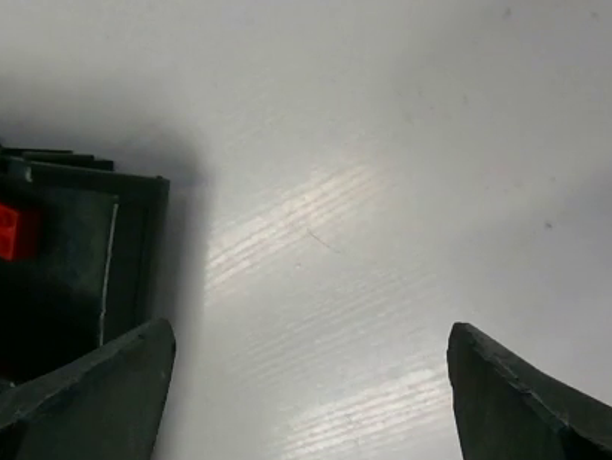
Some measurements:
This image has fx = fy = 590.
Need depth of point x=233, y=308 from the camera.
13.2 in

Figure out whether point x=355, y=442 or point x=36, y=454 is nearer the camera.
Point x=36, y=454

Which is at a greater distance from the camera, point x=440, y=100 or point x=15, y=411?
Point x=440, y=100

